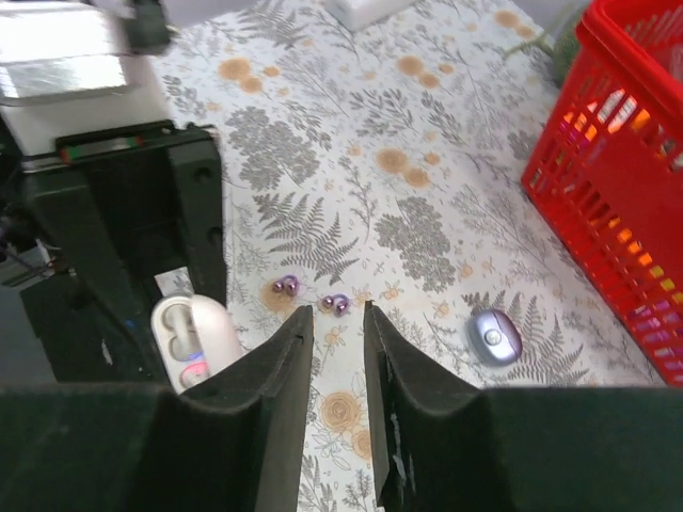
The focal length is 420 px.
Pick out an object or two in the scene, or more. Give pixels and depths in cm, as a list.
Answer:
- tabletop [427, 213]: 53.5 cm
- red basket [608, 160]: 39.7 cm

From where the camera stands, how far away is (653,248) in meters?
0.39

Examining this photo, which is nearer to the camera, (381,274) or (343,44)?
(381,274)

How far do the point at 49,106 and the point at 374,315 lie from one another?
14.8 centimetres

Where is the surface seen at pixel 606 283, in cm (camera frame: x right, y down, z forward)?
(30.3, 2.6, 47.5)

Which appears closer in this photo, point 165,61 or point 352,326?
point 352,326

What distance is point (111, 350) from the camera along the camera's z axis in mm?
456

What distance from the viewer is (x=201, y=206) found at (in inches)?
7.61

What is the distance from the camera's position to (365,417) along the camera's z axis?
0.44 metres

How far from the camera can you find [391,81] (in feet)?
2.04

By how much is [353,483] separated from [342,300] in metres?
0.19

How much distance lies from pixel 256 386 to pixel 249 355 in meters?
0.02

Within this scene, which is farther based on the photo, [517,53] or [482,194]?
[517,53]

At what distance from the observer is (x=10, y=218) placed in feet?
1.28

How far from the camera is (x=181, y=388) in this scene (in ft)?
0.66

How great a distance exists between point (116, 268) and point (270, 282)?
306mm

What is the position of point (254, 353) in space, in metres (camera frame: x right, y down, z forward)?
(-0.020, 0.022, 0.098)

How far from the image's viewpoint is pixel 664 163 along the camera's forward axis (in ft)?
1.13
